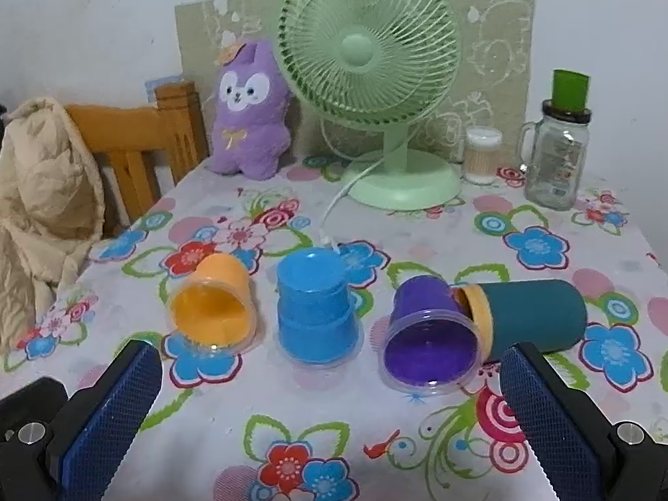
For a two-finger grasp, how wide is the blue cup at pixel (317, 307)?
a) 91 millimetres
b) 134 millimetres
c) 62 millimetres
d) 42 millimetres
c

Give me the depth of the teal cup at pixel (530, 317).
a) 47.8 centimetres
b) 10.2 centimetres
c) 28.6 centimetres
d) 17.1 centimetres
c

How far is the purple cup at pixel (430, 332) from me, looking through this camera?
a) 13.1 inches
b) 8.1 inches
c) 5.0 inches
a

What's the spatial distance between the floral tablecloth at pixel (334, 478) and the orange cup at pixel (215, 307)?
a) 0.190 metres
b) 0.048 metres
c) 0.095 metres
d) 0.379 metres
a

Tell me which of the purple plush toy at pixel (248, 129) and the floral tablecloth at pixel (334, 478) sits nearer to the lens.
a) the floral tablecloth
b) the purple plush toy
a

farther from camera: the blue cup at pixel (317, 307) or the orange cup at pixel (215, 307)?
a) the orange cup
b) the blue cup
a

